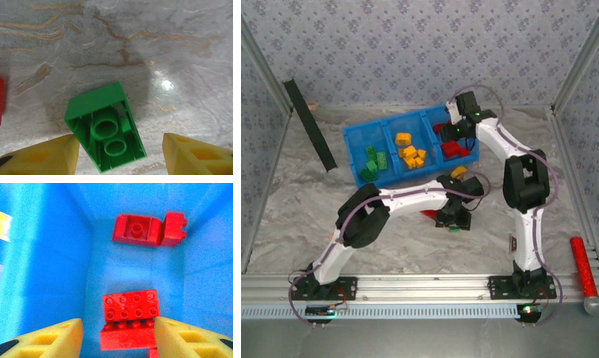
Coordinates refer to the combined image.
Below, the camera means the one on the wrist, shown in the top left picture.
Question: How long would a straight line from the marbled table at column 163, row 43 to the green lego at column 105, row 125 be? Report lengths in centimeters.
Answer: around 5.8 cm

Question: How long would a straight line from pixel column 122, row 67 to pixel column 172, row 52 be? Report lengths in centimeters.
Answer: around 3.2 cm

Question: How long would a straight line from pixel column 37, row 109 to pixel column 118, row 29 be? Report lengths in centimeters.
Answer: around 6.9 cm

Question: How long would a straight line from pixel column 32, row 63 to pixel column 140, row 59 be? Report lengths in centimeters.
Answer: around 6.0 cm

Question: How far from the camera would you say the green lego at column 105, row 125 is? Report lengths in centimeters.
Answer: around 8.1 cm

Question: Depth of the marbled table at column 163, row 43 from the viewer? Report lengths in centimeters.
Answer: around 8.3 cm

